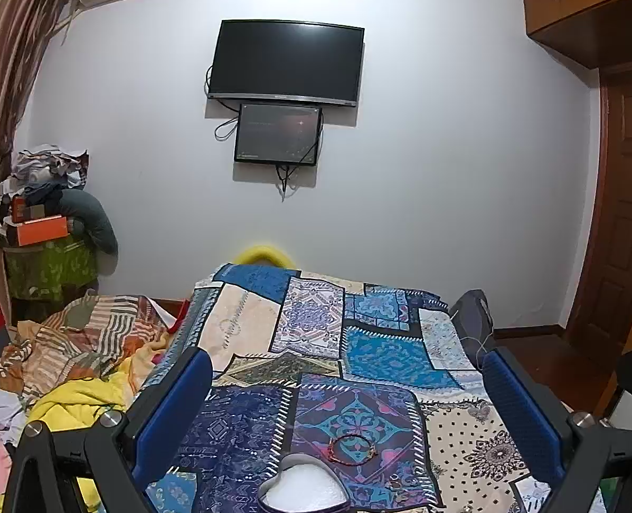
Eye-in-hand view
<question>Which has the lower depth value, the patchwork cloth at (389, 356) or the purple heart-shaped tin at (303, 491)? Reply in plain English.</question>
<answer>It's the purple heart-shaped tin.</answer>
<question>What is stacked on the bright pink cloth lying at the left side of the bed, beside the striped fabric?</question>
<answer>The cloth there is yellow, not pink.</answer>
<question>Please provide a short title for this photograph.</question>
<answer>Bedroom Viewed Between Gripper Jaws</answer>
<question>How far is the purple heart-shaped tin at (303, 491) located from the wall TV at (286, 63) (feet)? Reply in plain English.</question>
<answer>I get 5.3 feet.</answer>
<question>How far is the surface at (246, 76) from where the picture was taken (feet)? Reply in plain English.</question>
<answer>It's roughly 4.5 feet from the lens.</answer>
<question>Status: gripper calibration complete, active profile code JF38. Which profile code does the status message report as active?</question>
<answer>The active profile code is JF38.</answer>
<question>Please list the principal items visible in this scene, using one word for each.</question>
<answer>Television, bedspread, bracelet, container, door, curtain, bag, clothes, gripper</answer>
